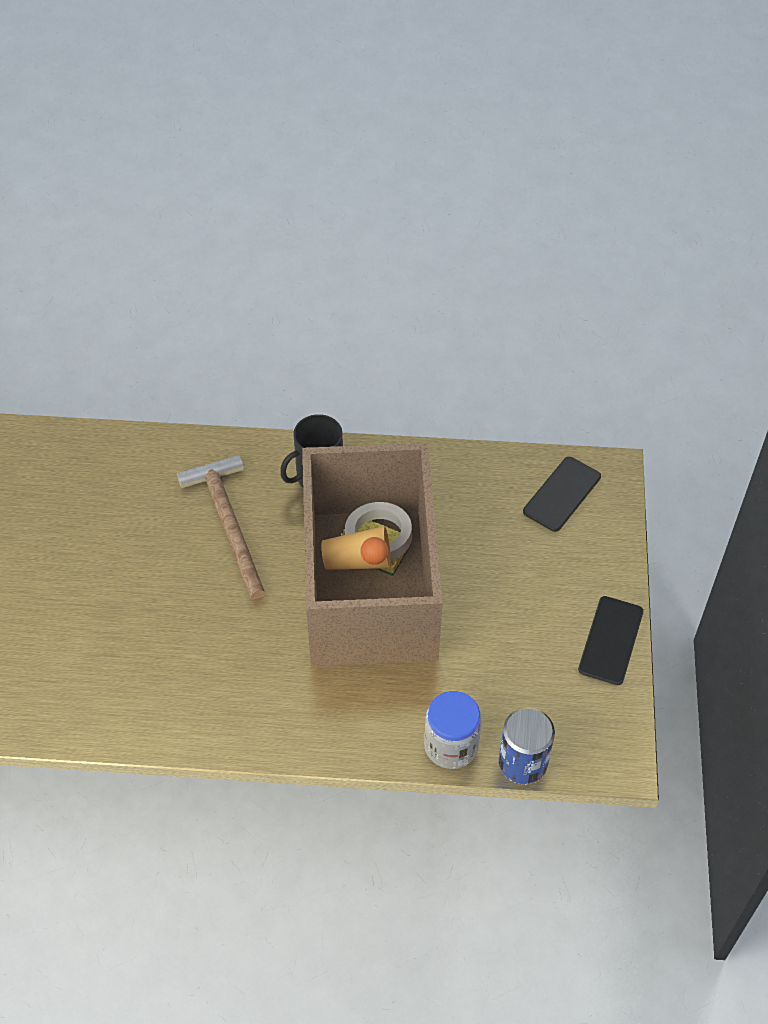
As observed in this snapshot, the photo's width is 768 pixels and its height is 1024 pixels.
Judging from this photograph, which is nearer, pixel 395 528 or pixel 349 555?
pixel 349 555

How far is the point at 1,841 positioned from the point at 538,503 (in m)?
1.239

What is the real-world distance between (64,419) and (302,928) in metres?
1.032

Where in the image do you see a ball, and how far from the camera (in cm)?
[374, 550], 217.0 cm

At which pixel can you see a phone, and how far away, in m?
[562,494], 2.409 m

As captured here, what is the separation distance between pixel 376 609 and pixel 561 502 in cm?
46.1

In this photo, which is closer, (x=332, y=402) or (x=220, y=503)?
(x=220, y=503)

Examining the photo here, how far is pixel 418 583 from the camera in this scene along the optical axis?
7.585 ft

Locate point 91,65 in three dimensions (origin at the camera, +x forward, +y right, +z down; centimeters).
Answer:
(410.9, -84.3, -128.7)

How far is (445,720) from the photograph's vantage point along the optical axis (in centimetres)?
205.6

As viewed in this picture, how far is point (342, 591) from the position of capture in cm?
230.3

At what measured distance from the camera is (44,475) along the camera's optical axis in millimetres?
2441

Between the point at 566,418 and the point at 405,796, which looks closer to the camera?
the point at 405,796

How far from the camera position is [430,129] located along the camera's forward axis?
3950 millimetres

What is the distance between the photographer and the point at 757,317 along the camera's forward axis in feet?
11.623

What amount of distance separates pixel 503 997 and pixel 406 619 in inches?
34.05

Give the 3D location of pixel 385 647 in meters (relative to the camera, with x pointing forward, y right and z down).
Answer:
(2.191, 0.002, 0.208)

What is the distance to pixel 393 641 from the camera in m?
2.177

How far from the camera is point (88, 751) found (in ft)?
7.025
